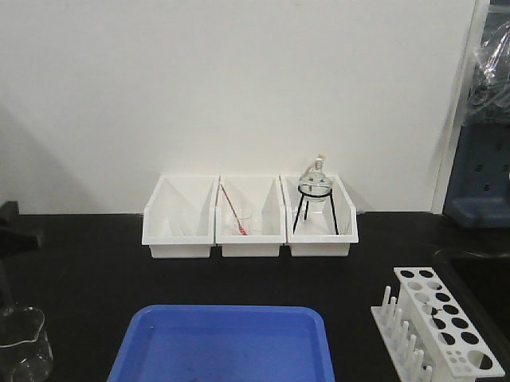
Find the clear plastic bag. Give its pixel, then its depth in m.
(488, 104), 0.874 m
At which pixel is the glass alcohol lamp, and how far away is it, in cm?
(315, 185), 93.6 cm
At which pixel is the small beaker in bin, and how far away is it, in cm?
(235, 229), 98.3 cm
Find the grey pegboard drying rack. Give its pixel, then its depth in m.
(478, 195), 1.038 m
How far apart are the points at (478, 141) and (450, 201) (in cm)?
16.9
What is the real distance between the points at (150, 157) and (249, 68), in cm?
33.7
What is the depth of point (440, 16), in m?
0.890
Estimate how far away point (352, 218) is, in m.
0.869
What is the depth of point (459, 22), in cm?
89.2
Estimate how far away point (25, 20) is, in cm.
87.4
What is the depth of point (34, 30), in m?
0.883
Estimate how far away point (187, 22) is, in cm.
88.7
